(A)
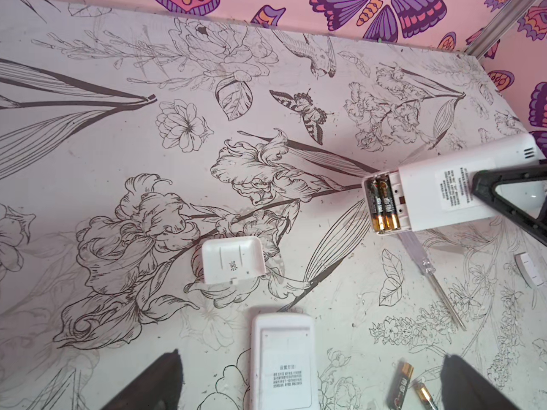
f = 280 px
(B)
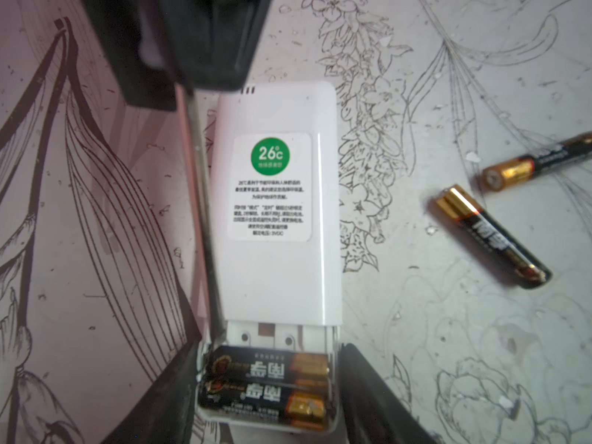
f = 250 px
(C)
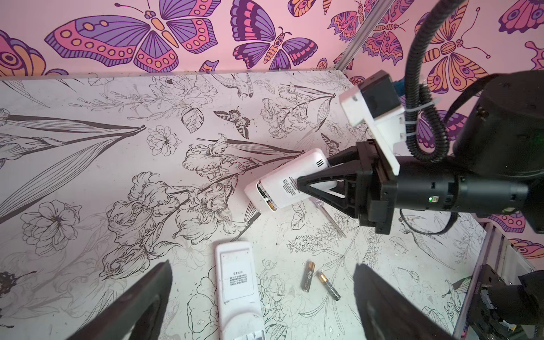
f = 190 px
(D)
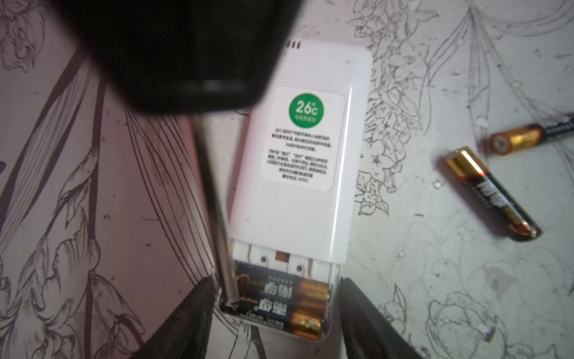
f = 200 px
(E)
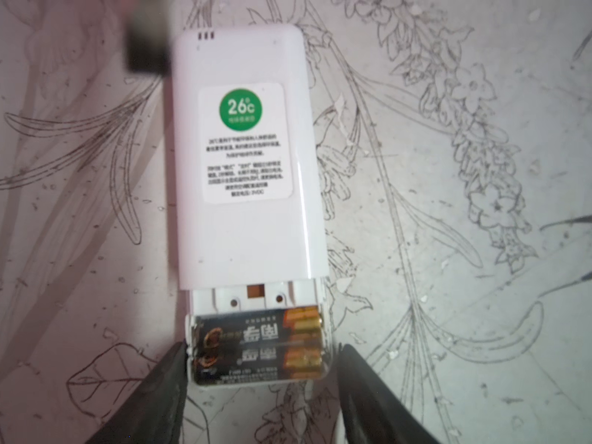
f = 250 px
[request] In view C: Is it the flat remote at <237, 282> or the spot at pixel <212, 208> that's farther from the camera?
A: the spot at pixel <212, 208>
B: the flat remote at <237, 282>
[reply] A
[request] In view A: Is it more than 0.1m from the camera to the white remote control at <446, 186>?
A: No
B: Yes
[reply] B
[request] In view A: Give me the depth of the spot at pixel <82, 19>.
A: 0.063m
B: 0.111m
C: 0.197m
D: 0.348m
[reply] D
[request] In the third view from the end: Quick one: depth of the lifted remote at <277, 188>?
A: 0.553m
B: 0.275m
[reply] B
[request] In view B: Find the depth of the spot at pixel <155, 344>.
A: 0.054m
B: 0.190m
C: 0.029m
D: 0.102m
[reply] D
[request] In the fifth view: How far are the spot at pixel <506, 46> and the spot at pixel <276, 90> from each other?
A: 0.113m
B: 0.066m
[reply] A
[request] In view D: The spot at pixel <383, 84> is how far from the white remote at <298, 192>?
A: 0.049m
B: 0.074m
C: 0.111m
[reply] B
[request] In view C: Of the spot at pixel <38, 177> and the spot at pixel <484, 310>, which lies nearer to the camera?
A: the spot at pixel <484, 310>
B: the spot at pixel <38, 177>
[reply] B
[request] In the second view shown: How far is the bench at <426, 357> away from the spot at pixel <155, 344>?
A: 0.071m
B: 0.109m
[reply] B
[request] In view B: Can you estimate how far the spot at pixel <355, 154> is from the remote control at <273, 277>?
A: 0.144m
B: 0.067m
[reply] B
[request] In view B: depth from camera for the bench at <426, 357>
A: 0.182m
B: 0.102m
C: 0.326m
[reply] B
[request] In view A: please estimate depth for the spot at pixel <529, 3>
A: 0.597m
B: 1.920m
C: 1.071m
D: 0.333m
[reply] A
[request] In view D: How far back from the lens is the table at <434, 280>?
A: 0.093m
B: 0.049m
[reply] A
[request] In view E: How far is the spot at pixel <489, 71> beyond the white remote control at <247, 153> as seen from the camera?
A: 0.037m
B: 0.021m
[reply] A
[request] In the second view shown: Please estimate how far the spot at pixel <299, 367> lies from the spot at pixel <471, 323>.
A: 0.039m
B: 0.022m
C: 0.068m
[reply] C
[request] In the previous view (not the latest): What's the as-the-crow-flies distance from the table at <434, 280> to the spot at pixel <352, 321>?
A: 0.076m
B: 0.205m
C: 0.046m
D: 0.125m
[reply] C
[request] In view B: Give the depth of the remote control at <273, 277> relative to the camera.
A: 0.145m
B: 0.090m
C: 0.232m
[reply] B
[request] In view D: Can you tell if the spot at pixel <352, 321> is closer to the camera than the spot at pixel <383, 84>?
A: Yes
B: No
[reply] A
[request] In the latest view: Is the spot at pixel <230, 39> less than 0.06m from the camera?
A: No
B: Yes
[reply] A
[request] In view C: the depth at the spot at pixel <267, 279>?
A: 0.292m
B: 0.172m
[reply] A
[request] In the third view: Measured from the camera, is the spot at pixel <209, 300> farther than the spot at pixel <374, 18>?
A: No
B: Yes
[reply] A
